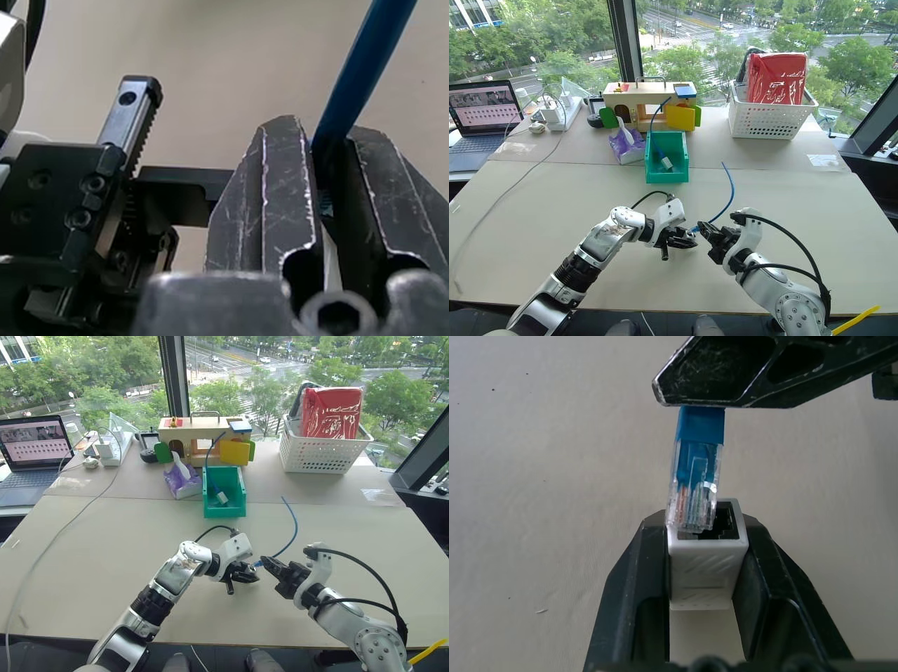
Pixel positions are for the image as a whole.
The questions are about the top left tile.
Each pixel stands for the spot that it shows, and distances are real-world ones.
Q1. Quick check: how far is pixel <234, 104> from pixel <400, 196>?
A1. 15.9 centimetres

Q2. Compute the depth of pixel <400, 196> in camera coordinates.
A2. 7.4 centimetres

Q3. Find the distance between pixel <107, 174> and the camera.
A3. 13.7 centimetres

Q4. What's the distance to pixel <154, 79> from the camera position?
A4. 16.5 centimetres

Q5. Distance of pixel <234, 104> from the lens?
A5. 22.8 centimetres

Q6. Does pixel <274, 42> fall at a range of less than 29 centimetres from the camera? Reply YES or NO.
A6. YES

